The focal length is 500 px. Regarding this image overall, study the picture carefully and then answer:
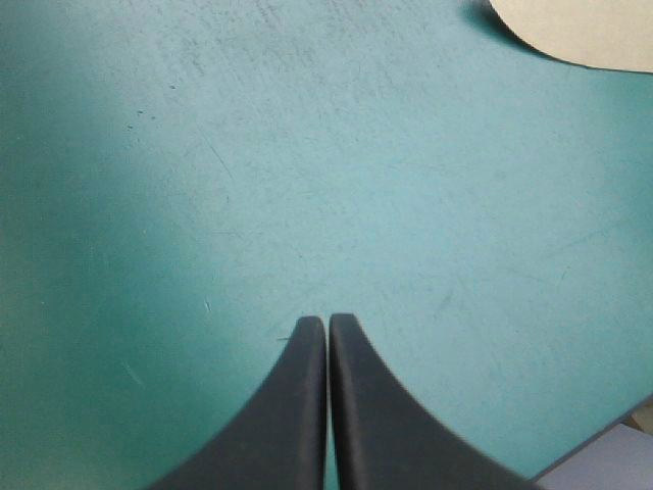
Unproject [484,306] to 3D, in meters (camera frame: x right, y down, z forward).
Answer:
(0.099, 0.053, 0.309)

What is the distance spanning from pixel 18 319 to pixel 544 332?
0.309 metres

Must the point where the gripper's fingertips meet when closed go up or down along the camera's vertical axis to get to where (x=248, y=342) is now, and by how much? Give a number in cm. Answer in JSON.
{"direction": "down", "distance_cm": 4.0}

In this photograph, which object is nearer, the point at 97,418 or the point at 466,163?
the point at 97,418

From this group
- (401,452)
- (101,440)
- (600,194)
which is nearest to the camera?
(401,452)

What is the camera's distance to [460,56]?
0.391 m

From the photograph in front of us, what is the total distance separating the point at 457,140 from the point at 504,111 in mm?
45

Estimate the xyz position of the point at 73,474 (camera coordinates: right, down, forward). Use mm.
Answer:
(-129, 132, 264)

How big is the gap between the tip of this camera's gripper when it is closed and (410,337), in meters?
0.191

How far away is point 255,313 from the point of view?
0.992ft

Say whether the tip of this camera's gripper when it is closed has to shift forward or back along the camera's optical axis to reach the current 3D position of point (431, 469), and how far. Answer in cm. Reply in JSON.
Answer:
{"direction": "back", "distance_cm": 5.9}

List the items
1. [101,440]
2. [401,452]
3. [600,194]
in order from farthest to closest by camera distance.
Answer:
[600,194], [101,440], [401,452]

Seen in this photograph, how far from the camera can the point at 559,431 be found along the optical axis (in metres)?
0.282

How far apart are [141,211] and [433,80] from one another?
0.230 meters

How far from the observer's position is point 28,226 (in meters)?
0.320

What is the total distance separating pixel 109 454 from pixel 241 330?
92 millimetres

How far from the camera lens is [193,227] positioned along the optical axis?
0.324m

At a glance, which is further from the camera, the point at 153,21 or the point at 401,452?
the point at 153,21

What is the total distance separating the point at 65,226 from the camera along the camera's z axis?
1.052ft

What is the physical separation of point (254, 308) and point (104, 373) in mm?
89

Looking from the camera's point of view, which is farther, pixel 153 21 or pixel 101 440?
pixel 153 21

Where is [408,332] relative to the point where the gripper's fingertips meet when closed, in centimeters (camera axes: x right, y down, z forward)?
(5.0, 3.6, 18.1)

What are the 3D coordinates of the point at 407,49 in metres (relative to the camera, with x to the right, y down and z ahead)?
(0.066, -0.132, 0.392)

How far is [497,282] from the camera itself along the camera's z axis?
316 millimetres

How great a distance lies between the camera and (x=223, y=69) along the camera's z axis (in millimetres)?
378

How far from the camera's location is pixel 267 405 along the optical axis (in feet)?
0.261

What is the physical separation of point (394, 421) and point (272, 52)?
1.159 ft
